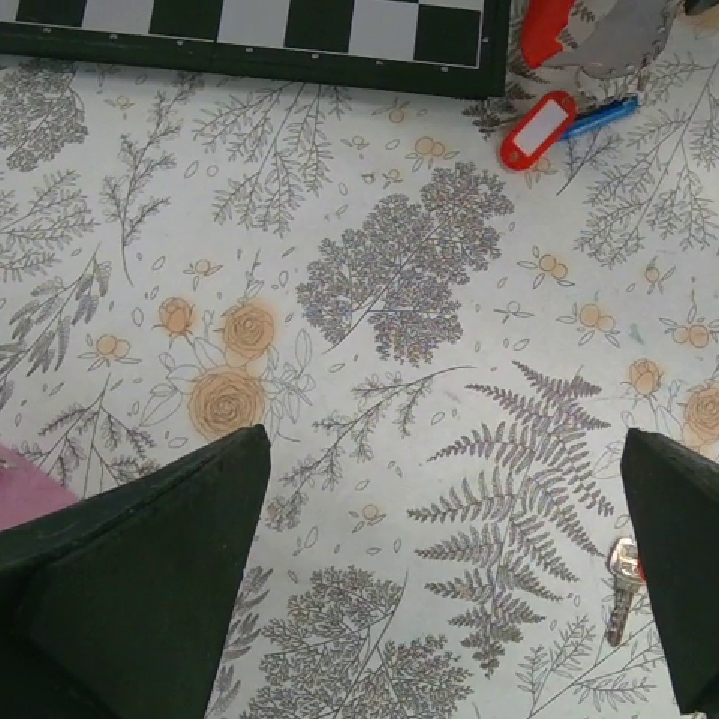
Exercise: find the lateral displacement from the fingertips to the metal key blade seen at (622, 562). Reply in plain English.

Maybe 3.5 inches to the right.

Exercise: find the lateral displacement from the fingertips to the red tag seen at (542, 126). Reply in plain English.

Maybe 2.0 inches to the right.

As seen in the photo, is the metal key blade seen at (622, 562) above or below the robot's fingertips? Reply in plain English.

In the photo, the metal key blade seen at (622, 562) is below the robot's fingertips.

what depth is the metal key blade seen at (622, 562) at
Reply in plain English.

13.0 inches, roughly.

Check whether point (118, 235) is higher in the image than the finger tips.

Yes.

